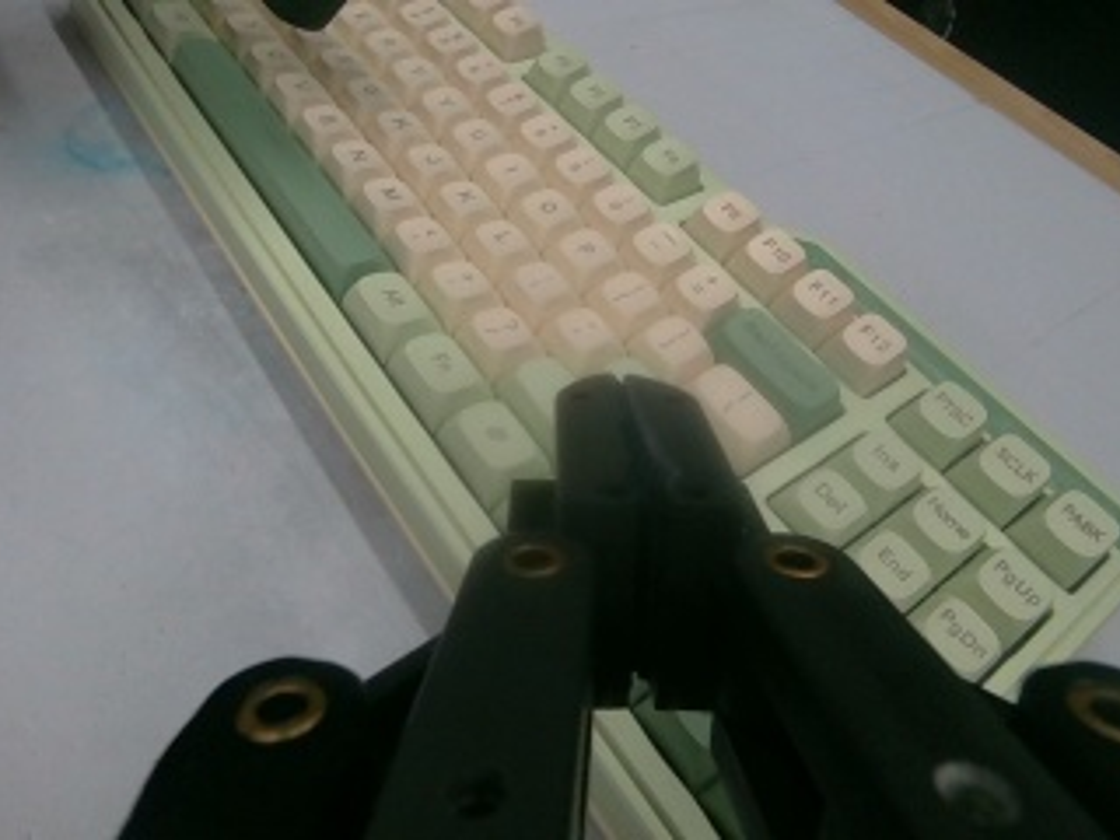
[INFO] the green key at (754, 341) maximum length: 1.4 in
